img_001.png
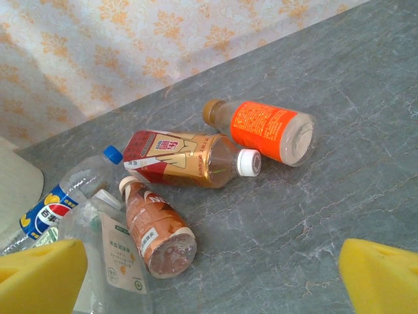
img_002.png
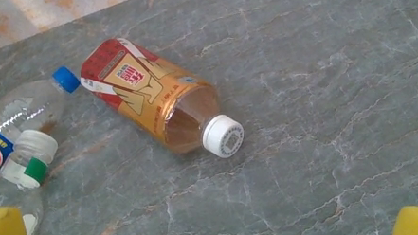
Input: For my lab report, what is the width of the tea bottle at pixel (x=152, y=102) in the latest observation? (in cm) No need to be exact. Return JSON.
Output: {"result_cm": 6}
